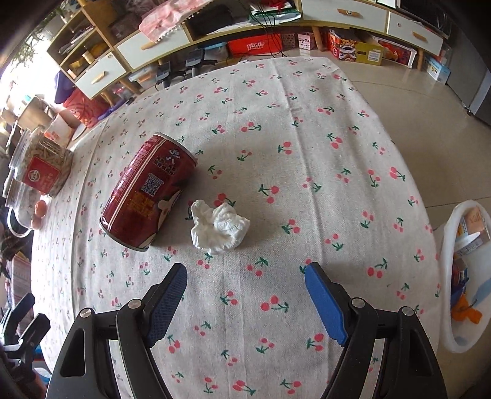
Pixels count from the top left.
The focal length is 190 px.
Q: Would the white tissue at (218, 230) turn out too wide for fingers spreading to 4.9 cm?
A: No
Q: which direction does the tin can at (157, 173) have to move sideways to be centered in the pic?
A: Right
